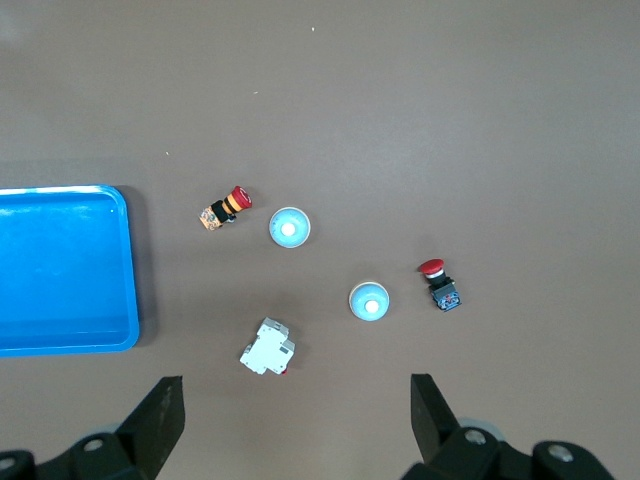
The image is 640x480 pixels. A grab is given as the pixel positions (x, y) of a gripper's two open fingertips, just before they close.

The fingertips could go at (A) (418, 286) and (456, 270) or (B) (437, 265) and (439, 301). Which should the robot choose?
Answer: A

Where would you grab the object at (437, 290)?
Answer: [[421, 290], [455, 275]]

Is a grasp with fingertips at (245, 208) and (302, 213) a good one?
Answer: No

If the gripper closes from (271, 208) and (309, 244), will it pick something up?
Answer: Yes

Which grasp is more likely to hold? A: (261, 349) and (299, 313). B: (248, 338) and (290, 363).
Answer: B

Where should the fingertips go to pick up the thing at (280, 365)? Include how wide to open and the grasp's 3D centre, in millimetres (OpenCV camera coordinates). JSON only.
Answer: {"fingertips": [[244, 337], [297, 354]], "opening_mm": 90, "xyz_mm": [-83, 170, 629]}

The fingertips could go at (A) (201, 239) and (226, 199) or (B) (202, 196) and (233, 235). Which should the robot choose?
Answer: B

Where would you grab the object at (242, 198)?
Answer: [[217, 194], [239, 224]]

